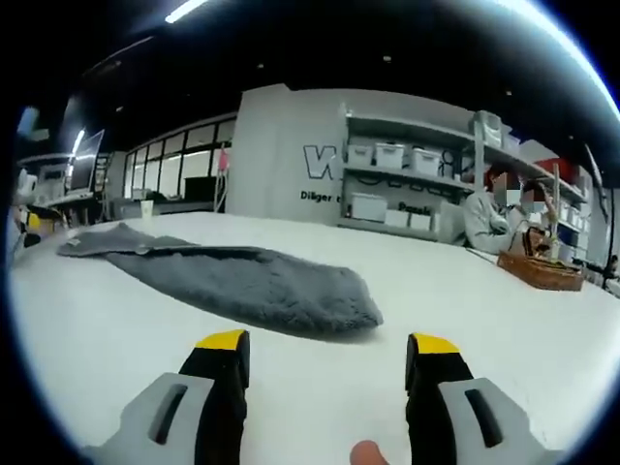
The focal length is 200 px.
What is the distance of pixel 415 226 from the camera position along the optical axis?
2112mm

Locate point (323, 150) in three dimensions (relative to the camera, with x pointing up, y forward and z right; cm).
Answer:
(121.9, 257.3, 4.0)

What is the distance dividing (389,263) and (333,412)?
386 mm

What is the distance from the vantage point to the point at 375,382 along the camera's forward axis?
11.8 centimetres

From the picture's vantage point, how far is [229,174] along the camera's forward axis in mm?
2743

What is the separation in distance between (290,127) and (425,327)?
2.993m

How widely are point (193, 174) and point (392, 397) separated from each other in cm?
487.9

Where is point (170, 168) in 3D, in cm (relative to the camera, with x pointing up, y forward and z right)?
(183.7, 388.7, -376.7)

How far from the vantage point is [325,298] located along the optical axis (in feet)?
0.724

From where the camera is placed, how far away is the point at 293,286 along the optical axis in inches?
9.62

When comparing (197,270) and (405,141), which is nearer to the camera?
(197,270)

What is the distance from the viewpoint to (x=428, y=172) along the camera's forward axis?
5.775 ft

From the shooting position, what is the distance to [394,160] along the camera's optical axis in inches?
70.82

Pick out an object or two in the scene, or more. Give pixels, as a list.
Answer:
- wicker basket [540, 272]
- white table [542, 329]

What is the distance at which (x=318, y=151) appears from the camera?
2589 mm

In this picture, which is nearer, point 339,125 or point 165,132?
point 339,125

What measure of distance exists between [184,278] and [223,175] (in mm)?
2859

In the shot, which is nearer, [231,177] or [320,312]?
[320,312]
